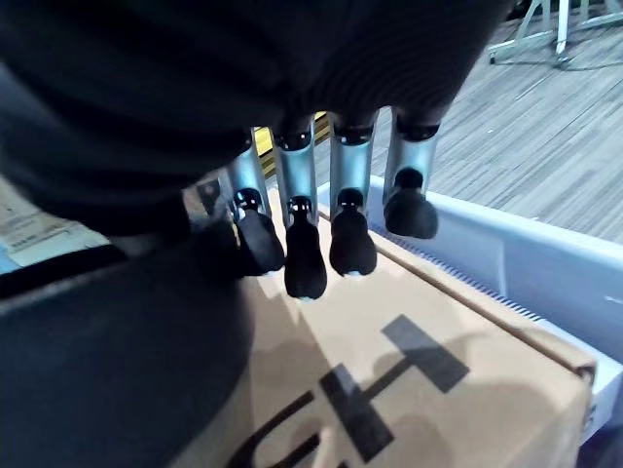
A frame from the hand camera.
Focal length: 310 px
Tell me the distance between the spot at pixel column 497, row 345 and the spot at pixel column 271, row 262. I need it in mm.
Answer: 104 millimetres
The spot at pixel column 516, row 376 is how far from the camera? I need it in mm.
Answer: 121 millimetres
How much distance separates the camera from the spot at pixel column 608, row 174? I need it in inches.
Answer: 31.9 inches
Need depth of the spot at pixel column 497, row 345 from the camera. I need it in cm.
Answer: 13.1 centimetres
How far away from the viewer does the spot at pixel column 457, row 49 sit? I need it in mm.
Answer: 64 millimetres
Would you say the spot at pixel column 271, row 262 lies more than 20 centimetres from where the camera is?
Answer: no
